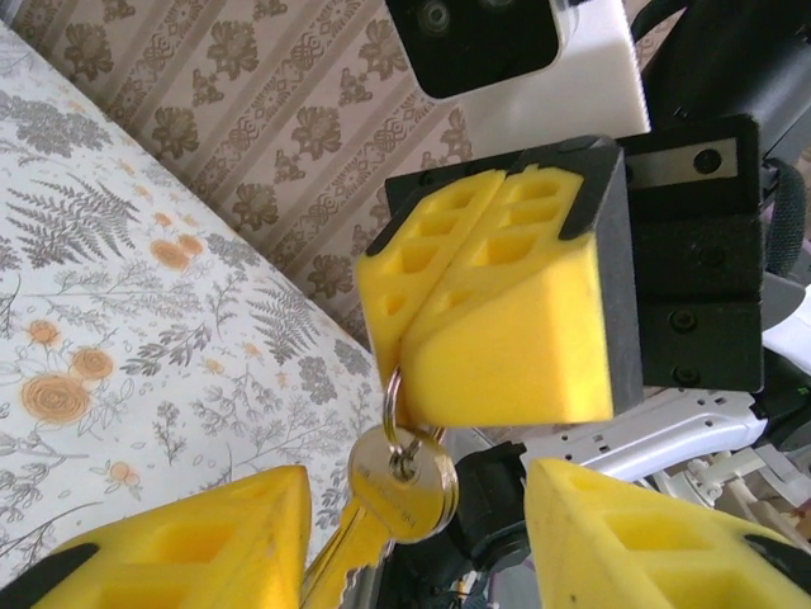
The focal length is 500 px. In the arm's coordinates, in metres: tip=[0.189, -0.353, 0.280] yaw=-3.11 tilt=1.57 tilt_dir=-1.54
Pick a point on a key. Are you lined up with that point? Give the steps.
Key: at (403, 501)
Spot straight below the gripper: (419, 486)
Error right in the picture ≈ -0.008 m
Error up in the picture ≈ -0.013 m
Picture right, in the arm's axes = (cos(yaw), sin(yaw)) = (cos(-3.11), sin(-3.11)) = (-1.000, -0.032)
Picture up, in the arm's axes = (-sin(yaw), cos(yaw)) = (0.032, -1.000)
Move = error right × picture right + error up × picture up = -0.008 × (-1.000, -0.032) + (-0.013) × (0.032, -1.000) = (0.008, 0.013) m
Target = tip + move = (0.189, -0.353) + (0.008, 0.013) = (0.197, -0.340) m
Length of the move = √(0.008² + 0.013²) = 0.015 m
Lined up (within 0.02 m)? 0.015 < 0.02, so yes
